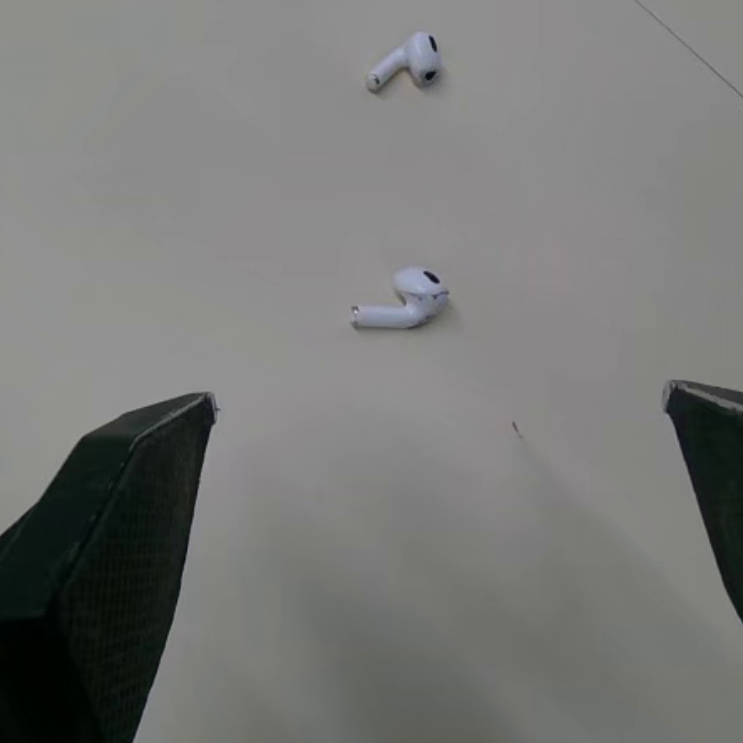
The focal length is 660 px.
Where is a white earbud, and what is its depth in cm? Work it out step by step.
Location: (424, 295)
Endpoints: (369, 327), (438, 278)
Apparent size = √((438 - 369)² + (327 - 278)²) = 85 px
True size ≈ 2.5 cm
Depth = focal length · true size / apparent size = 660 · 2.5 / 85 = 19.4 cm
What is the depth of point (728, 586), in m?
0.087
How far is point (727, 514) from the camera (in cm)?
8.6
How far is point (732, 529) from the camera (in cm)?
8.4
